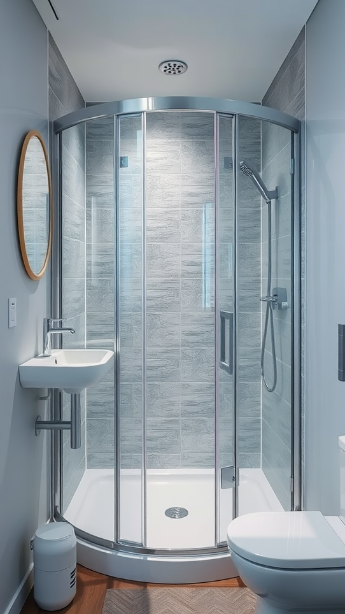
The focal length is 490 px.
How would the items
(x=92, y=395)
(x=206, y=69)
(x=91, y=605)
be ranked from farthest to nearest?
1. (x=206, y=69)
2. (x=92, y=395)
3. (x=91, y=605)

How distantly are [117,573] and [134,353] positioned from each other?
98 centimetres

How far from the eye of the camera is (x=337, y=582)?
150cm

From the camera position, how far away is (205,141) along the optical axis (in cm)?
220

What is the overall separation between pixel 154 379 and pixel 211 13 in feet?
5.67

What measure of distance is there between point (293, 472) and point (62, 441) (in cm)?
118

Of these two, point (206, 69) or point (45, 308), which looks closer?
point (45, 308)

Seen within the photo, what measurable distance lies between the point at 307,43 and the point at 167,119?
83 centimetres

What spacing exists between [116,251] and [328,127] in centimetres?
107

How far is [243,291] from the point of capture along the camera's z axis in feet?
7.39

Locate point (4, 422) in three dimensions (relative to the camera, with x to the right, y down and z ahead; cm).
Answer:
(-63, 43, 183)

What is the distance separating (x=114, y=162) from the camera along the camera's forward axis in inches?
87.4

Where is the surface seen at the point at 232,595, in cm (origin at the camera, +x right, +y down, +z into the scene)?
(25, 122, 204)

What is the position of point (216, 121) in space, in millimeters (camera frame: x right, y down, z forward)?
(198, -829, 2184)

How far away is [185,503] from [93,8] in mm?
2414

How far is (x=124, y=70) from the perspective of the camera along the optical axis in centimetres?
286

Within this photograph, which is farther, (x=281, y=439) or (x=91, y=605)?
(x=281, y=439)

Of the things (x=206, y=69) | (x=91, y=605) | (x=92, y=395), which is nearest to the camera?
(x=91, y=605)

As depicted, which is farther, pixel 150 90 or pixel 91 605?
pixel 150 90

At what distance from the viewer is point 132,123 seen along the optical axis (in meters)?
2.19

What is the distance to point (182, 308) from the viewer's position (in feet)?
7.47

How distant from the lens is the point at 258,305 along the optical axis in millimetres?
2316

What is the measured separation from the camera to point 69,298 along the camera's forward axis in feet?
7.94
